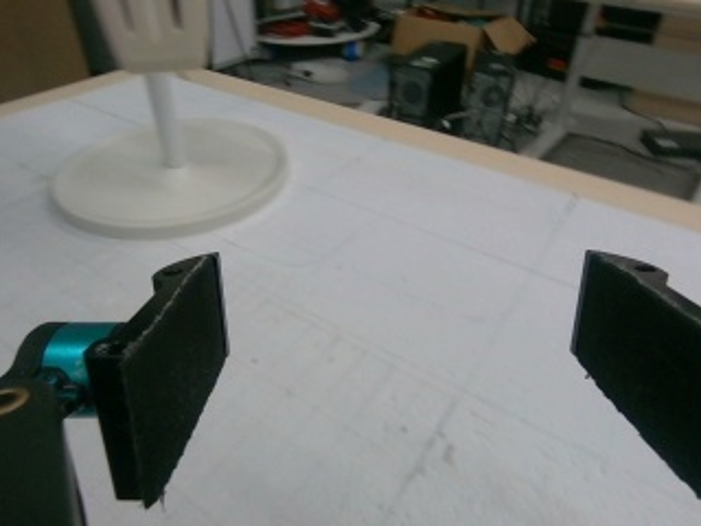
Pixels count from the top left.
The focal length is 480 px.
Question: Find the depth of the point at (268, 204). Report lengths in cm. Digits only.
Answer: 41.0

Question: Assess if the point at (246, 174) is at a larger distance from the camera than the point at (384, 79). Answer yes or no.
Answer: no

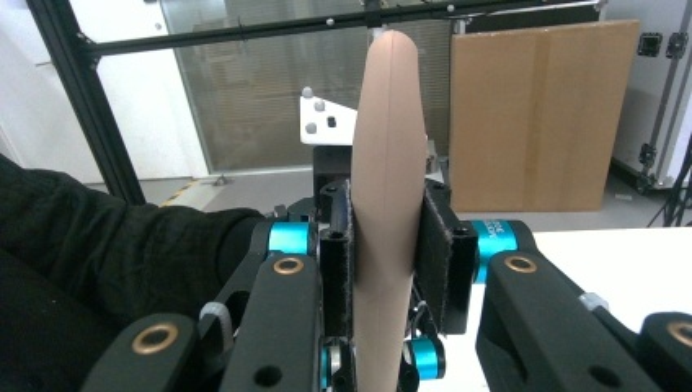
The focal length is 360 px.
Question: Find the depth of the point at (640, 253). Report lengths in cm. Digits only.
Answer: 48.1

Question: Assess if the point at (416, 160) is at a larger distance from the camera than the point at (678, 229). Answer yes or no.
Answer: no

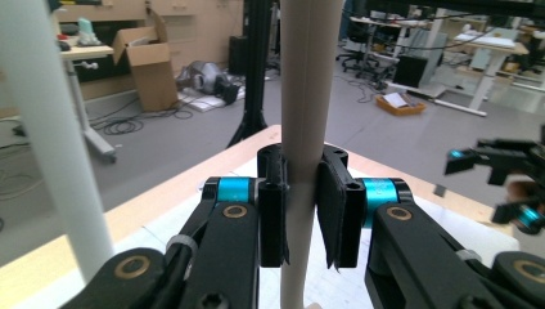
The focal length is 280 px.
Question: Find the depth of the point at (531, 97). Report lengths in cm. Digits only.
Answer: 328.3

Question: Assess if the point at (415, 59) is at a larger distance from the camera than the point at (296, 148). Answer yes or no.
Answer: yes

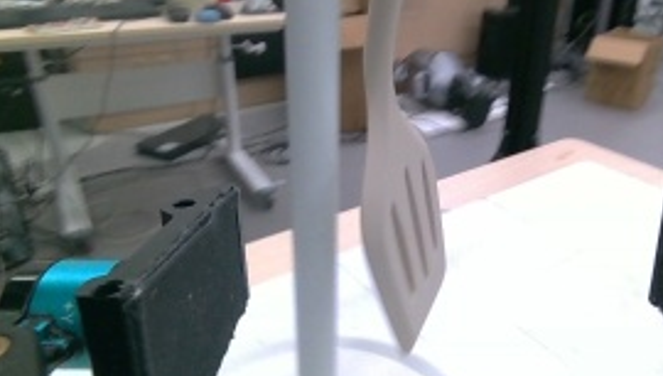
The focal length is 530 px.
Question: Find the depth of the point at (588, 114). Report lengths in cm. Digits only.
Answer: 269.8

Question: Assess if the point at (214, 72) is at a larger distance from the camera than the point at (263, 141). Answer yes or no.
Answer: no

